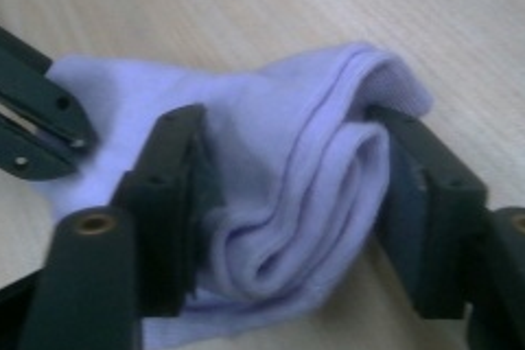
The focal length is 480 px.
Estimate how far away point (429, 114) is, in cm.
11.2
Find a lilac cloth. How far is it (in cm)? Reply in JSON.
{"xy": [296, 152], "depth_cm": 7.7}
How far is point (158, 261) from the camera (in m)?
0.067
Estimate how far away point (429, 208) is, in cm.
6.6
